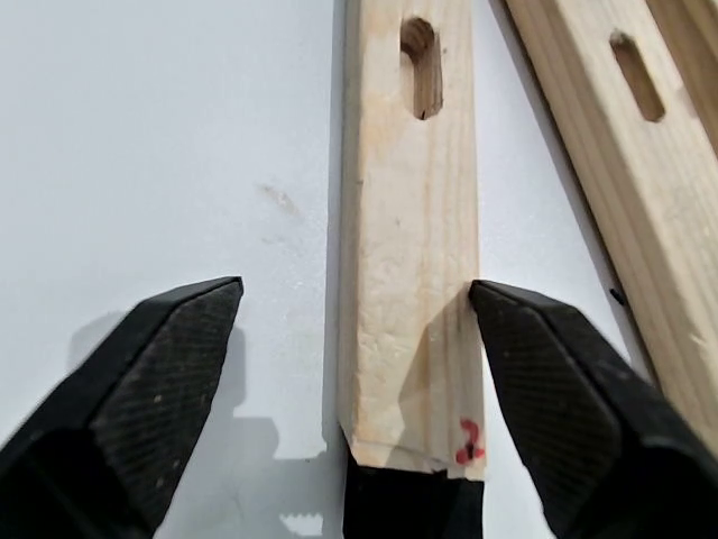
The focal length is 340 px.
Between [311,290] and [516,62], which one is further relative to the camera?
[516,62]

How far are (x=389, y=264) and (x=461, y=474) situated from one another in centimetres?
5.8

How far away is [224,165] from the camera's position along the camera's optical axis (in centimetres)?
11.7

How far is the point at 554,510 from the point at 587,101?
0.132m

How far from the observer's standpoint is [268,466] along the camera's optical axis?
0.105m

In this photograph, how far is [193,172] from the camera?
0.377ft

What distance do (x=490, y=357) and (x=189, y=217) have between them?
10.1 cm

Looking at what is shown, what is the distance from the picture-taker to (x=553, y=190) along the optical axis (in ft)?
0.440

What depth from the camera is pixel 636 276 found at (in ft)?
0.409

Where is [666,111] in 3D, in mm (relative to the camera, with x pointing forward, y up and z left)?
(125, 62, -115)

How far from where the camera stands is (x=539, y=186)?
0.133 metres

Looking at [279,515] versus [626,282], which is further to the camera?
[626,282]

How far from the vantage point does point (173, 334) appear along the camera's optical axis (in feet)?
0.217

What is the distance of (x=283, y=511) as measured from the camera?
104mm

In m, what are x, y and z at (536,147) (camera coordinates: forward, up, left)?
(0.136, 0.052, -0.072)

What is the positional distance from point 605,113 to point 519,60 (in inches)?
1.71

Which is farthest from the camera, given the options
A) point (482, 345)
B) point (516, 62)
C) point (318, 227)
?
point (516, 62)

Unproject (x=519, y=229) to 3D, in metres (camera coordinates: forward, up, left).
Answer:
(0.128, 0.018, -0.061)

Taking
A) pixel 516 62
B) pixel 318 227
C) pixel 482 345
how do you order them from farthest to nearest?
pixel 516 62, pixel 318 227, pixel 482 345

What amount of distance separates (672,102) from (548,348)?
130 mm

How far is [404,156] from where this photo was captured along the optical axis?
0.330 ft
